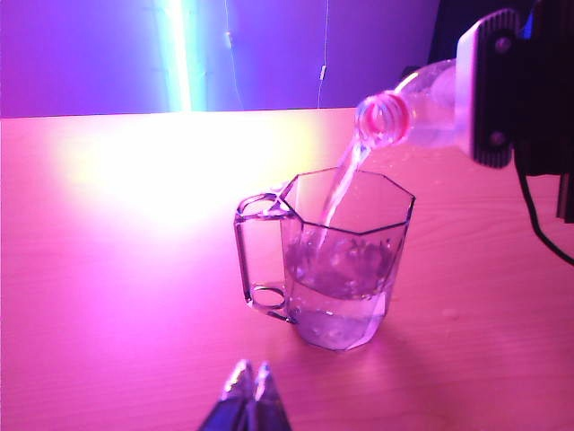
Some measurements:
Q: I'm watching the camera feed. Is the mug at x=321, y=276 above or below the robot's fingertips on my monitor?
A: The mug at x=321, y=276 appears above the robot's fingertips in the picture.
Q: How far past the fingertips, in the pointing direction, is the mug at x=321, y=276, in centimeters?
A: That'd be 12.7 cm.
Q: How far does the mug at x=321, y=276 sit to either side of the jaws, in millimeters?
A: It's 24 mm to the right.
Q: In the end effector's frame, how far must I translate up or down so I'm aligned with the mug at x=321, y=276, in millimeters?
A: Shift 67 mm down.
